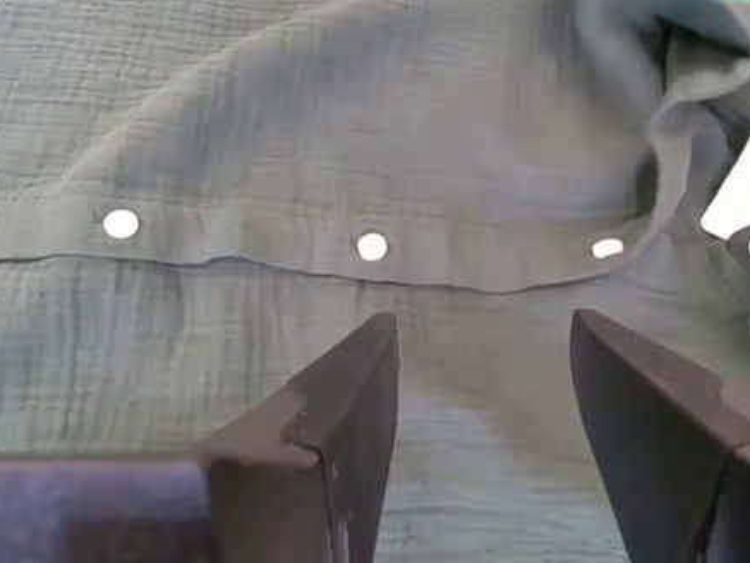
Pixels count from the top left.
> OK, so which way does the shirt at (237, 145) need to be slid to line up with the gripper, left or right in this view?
right
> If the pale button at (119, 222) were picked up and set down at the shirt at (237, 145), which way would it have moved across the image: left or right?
right
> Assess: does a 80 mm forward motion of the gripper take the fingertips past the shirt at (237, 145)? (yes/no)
no
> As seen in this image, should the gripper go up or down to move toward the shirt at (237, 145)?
up
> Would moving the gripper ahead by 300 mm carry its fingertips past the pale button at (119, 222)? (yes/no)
yes
